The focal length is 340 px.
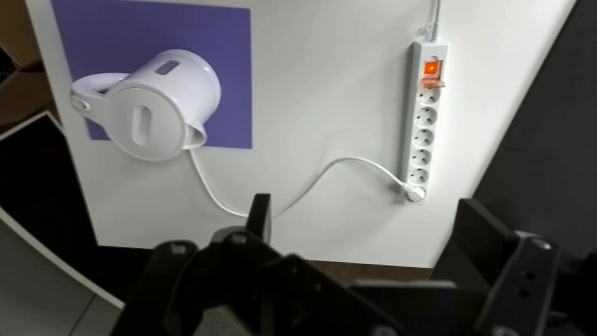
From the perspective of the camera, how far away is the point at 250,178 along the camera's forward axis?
0.73 m

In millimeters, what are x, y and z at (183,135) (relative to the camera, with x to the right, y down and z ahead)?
(-164, -48, 481)

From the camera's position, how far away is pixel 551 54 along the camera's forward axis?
1.953 feet

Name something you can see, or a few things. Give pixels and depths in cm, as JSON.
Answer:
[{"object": "small oval detail", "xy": [80, 103], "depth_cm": 46.5}, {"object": "purple mat", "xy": [229, 70], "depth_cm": 61.2}, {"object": "white table", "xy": [326, 94], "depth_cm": 63.7}, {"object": "power strip", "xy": [414, 126], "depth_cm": 63.2}, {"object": "kettle", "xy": [145, 123], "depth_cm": 47.3}, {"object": "plug", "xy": [413, 192], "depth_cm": 69.0}]

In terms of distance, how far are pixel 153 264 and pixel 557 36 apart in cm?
72.9

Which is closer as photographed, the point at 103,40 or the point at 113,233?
the point at 103,40

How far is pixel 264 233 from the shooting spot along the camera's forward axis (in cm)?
13.1

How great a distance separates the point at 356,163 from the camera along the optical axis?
0.71 metres

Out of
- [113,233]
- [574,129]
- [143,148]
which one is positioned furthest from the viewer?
[113,233]

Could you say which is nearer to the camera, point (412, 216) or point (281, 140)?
point (281, 140)

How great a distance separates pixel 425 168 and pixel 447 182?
0.09 m

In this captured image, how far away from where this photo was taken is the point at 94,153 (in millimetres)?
708

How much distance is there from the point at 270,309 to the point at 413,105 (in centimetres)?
58.4

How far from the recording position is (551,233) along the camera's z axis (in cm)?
79.6

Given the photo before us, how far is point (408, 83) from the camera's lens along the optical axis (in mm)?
626

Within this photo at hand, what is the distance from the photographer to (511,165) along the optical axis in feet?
2.32

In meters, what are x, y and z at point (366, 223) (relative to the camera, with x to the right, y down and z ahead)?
(0.155, 0.124, 0.795)

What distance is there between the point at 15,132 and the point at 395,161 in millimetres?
1265
